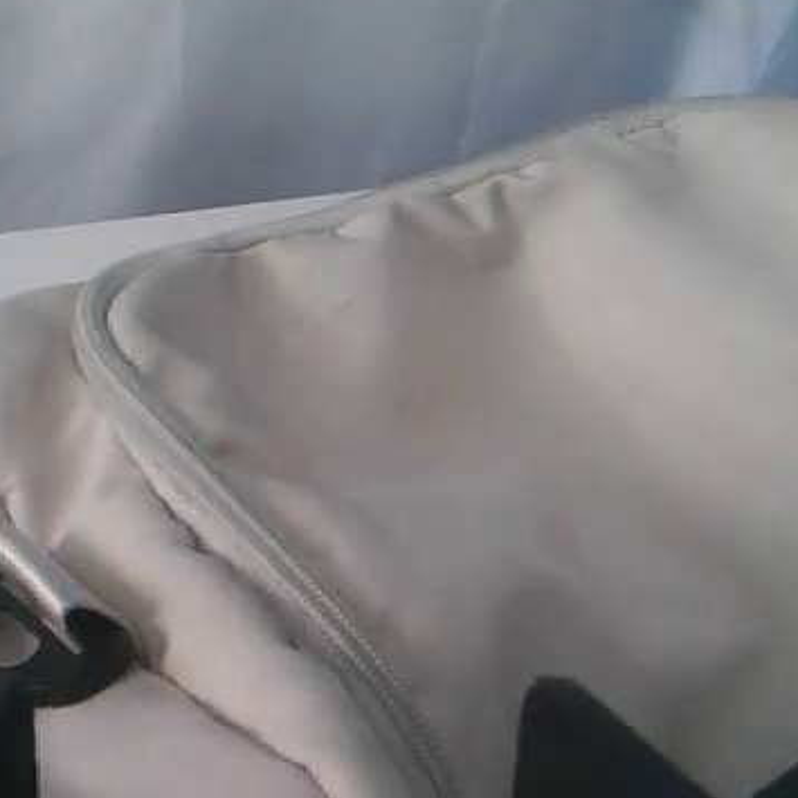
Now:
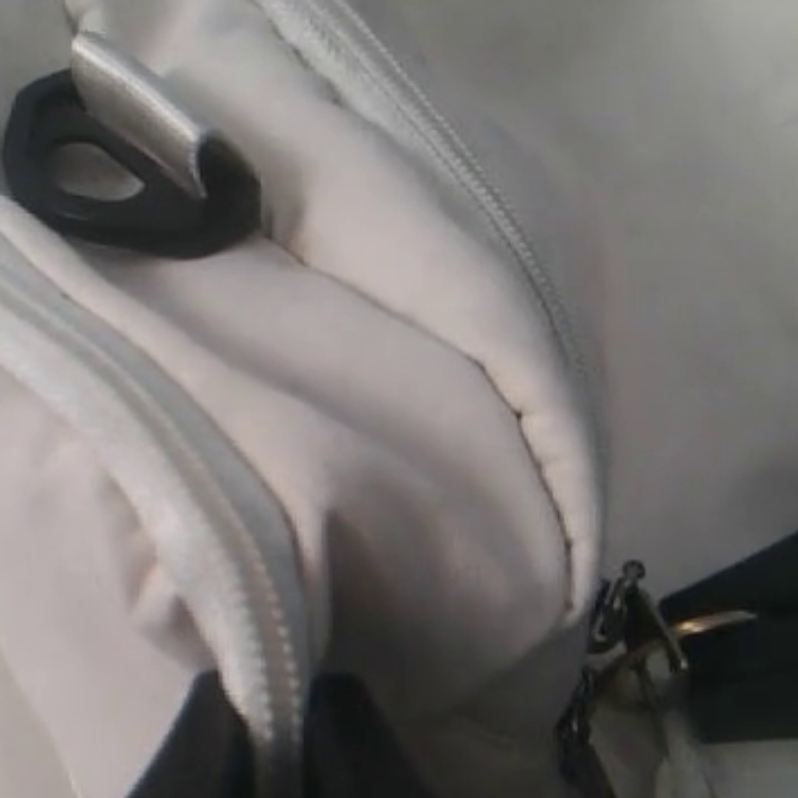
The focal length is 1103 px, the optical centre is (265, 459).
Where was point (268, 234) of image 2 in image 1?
[143, 662]
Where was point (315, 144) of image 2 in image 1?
[177, 595]
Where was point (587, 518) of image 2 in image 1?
out of view
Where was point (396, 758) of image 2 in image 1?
on the gripper
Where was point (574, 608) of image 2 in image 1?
out of view
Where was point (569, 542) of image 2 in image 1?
out of view
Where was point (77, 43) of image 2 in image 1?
out of view
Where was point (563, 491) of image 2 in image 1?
out of view
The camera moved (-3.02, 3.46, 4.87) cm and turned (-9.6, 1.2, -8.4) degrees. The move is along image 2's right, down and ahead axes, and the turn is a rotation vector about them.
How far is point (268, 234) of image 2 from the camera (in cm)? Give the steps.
Same point in image 1: (143, 662)
Lens distortion: small
With the camera's turn undone = (143, 662) rotated by (9.6, -1.2, 8.4) degrees = (107, 455)
Shift in y = 455 − 234 = 221 px
Pixels from centre = 455 − 459 = -4 px
Depth = (focal length × move down − pixels from centre × move ahead) ÷ shift = (1103 × 3.46 − (-4) × 4.87) ÷ 221 = (3816.38 − (-19.48)) ÷ 221 = 3835.86 ÷ 221 = 17.4 cm
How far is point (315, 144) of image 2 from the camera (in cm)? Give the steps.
Same point in image 1: (177, 595)
Lens distortion: small
With the camera's turn undone = (177, 595) rotated by (9.6, -1.2, 8.4) degrees = (149, 394)
Shift in y = 394 − 144 = 250 px
Pixels from centre = 394 − 459 = -65 px
Depth = (focal length × move down − pixels from centre × move ahead) ÷ shift = (1103 × 3.46 − (-65) × 4.87) ÷ 250 = (3816.38 − (-316.55)) ÷ 250 = 4132.93 ÷ 250 = 16.5 cm
